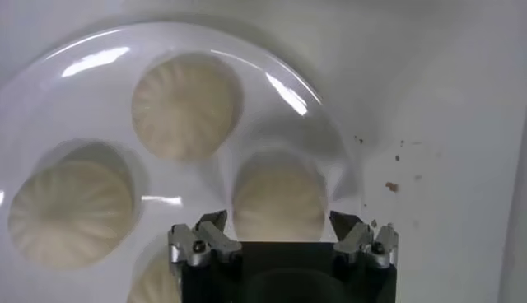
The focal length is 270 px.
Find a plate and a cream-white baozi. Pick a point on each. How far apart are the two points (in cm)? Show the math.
Plate: pixel (67, 118), depth ≈ 21.3 cm
Cream-white baozi: pixel (70, 221), depth ≈ 20.3 cm
Difference in the image plane ≈ 8.0 cm
Depth difference = 21.3 - 20.3 = 1.0 cm
Distance = √(difference in the image plane² + depth difference²) = √(8.0² + 1.0²) = 8.1 cm
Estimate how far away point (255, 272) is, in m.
0.134
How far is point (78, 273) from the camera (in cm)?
22.3
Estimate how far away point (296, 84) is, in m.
0.236
